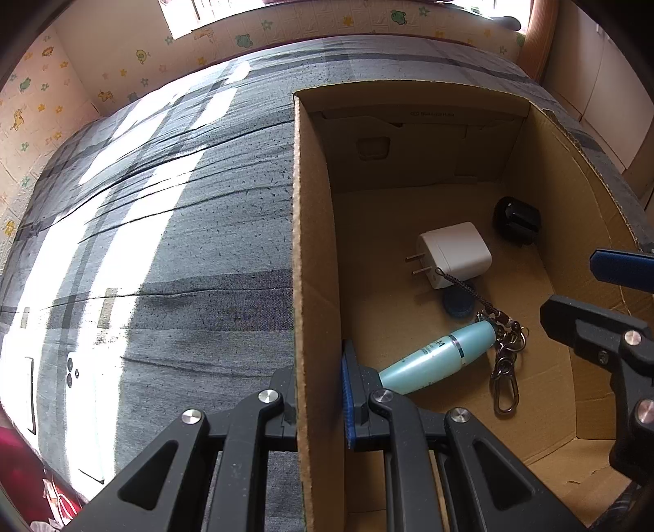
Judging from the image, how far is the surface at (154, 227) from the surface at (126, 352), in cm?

roughly 16 cm

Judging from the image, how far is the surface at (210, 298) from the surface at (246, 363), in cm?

roughly 7 cm

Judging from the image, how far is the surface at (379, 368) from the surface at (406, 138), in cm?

roughly 19 cm

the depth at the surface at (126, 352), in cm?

It's 19 cm away.

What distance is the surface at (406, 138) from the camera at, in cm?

That's 18 cm.

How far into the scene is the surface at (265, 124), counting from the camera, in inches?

Approximately 13 in.

